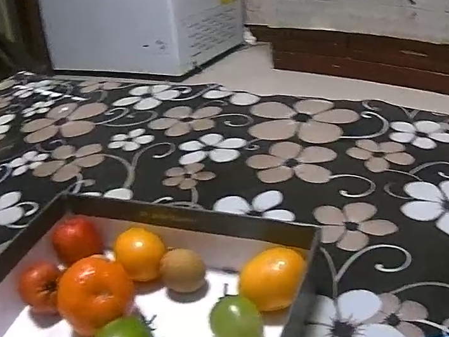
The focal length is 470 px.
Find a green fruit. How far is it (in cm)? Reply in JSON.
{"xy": [234, 319], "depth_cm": 22.3}
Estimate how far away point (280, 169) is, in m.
0.375
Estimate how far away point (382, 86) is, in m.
1.675
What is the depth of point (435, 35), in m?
1.480
